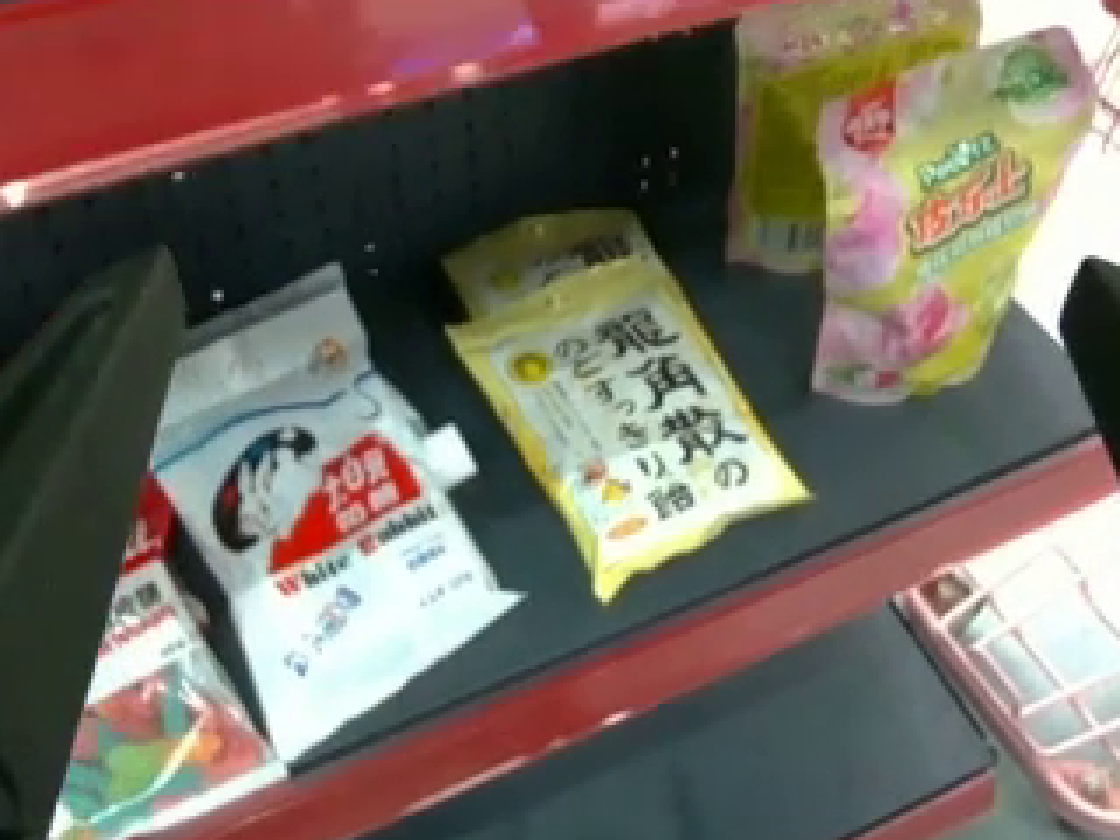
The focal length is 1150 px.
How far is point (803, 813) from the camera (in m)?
0.910
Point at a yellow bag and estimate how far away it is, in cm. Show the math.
Location: (596, 365)
Endpoints: (533, 468), (721, 360)
Apparent span = sqrt((721 - 533)^2 + (468 - 360)^2) = 217 px
Physical span: about 12.9 cm
Depth = focal length * physical span / apparent span = 1150 * 12.9 / 217 = 68.4 cm
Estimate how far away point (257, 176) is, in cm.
65.0
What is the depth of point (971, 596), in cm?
102.6
